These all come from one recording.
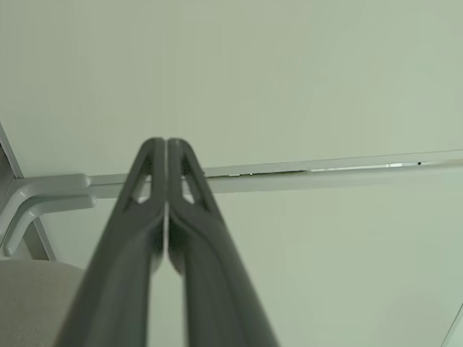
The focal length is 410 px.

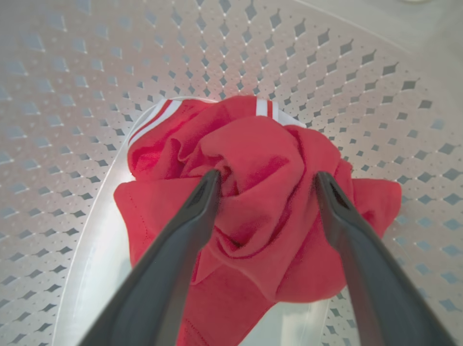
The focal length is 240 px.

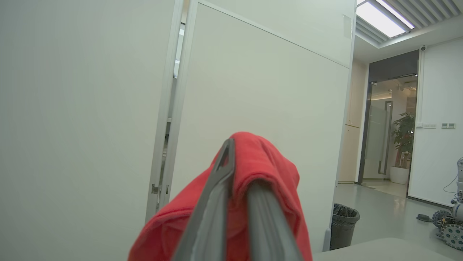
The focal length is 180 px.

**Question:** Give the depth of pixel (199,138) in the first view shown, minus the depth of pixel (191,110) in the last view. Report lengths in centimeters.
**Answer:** 15.6 cm.

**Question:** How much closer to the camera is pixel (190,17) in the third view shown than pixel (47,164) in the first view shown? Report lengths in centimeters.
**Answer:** 17.7 cm.

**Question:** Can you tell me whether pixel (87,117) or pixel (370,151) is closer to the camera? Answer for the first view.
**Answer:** Pixel (87,117).

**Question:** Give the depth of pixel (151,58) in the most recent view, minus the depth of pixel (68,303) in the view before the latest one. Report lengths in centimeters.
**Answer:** 48.4 cm.

